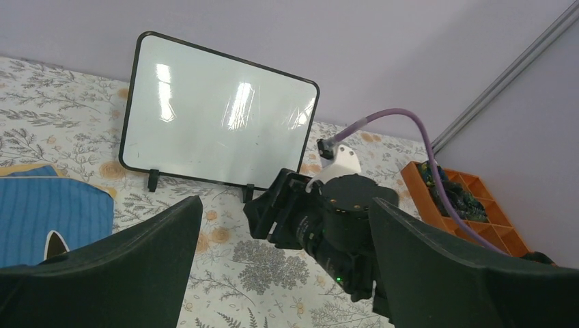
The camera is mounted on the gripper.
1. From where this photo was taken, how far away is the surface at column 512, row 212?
Approx. 76.9 cm.
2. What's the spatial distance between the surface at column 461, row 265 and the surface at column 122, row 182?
Approx. 50.4 cm.
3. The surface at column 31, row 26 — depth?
Approx. 51.6 cm.
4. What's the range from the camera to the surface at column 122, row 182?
Approx. 46.7 cm.
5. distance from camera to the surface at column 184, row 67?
Approx. 44.6 cm.
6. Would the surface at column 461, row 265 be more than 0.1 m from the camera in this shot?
No.
